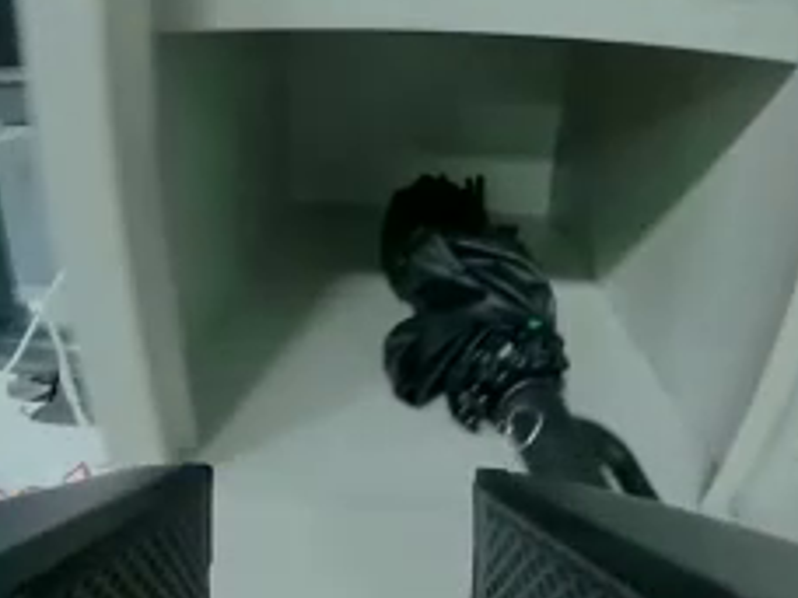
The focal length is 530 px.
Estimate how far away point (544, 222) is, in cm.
54.1
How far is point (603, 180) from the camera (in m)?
0.408
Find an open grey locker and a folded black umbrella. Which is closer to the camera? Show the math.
Open grey locker: at (453, 8), depth: about 18.6 cm
Folded black umbrella: at (470, 309), depth: about 25.8 cm
Comparison: 18.6 < 25.8
Closer: open grey locker
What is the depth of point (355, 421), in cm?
26.7
